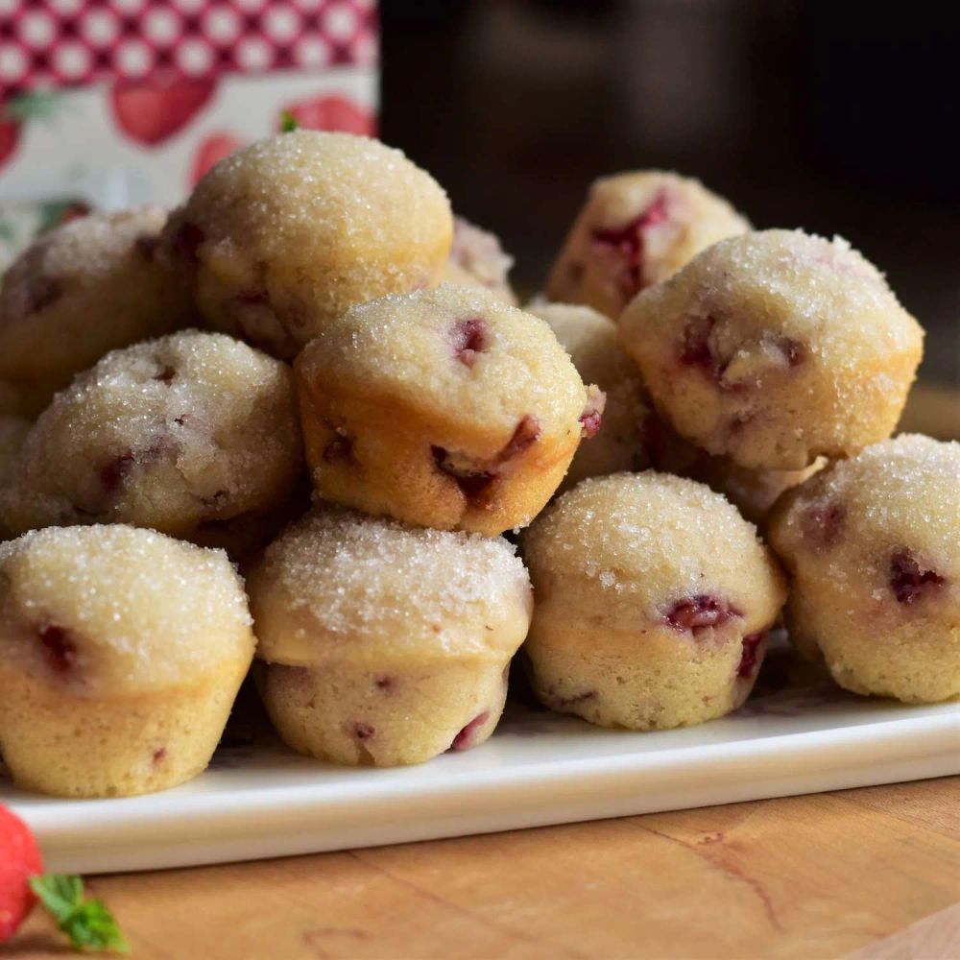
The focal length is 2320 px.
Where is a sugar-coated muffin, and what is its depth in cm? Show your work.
Pixel: (776, 348)
Opposite edges: (620, 334), (917, 363)
Apparent span = √((917 − 620)² + (363 − 334)²) = 298 px
Actual span ≈ 5.2 cm
Depth = focal length × actual span ÷ apparent span = 2320 × 5.2 ÷ 298 = 40.5 cm
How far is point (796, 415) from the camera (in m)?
0.402
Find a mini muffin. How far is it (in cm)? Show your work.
Pixel: (442, 410)
Opposite edges: (300, 396), (597, 427)
Apparent span = √((597 − 300)² + (427 − 396)²) = 299 px
Actual span ≈ 4.9 cm
Depth = focal length × actual span ÷ apparent span = 2320 × 4.9 ÷ 299 = 38.0 cm
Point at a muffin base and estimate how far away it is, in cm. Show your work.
Pixel: (383, 708)
Opposite edges: (268, 710), (502, 708)
Apparent span = √((502 − 268)² + (710 − 708)²) = 234 px
Actual span ≈ 3.8 cm
Depth = focal length × actual span ÷ apparent span = 2320 × 3.8 ÷ 234 = 37.7 cm
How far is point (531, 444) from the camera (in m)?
0.375
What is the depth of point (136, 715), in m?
0.360
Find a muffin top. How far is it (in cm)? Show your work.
Pixel: (385, 590)
Opposite edges: (249, 588), (529, 594)
Apparent span = √((529 − 249)² + (594 − 588)²) = 280 px
Actual span ≈ 4.5 cm
Depth = focal length × actual span ÷ apparent span = 2320 × 4.5 ÷ 280 = 37.3 cm
